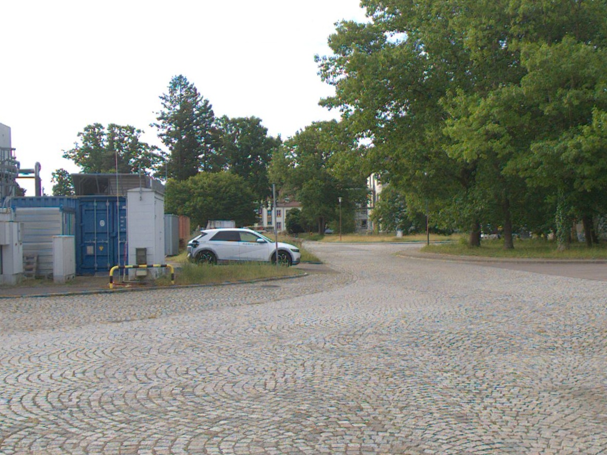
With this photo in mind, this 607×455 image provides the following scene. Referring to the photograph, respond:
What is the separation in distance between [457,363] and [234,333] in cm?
412

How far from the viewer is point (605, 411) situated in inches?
297

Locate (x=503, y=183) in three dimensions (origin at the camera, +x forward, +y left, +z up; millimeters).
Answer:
(46033, -10968, 2287)

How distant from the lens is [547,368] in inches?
390

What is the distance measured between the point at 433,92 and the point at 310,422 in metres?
38.0

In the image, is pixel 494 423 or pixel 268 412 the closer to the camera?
pixel 494 423

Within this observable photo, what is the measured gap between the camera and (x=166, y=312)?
1880cm

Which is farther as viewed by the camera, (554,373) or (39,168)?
(39,168)

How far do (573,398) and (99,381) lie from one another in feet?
15.8

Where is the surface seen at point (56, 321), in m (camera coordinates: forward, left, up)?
(17.17, 4.98, -1.80)

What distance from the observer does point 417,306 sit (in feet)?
54.4

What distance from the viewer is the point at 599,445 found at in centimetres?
623

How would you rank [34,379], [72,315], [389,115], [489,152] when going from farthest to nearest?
[389,115] → [489,152] → [72,315] → [34,379]

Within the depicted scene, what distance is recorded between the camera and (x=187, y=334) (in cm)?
1306

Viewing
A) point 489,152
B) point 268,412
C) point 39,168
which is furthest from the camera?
point 489,152

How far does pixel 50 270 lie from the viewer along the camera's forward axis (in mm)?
26377

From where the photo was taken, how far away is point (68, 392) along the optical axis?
8.26 metres

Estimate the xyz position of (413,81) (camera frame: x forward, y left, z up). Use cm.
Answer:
(4502, -587, 742)

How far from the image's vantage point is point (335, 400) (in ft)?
25.8

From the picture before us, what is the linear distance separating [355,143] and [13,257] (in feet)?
102

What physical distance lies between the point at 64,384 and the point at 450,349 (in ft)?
17.2

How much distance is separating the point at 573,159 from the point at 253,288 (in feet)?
63.7
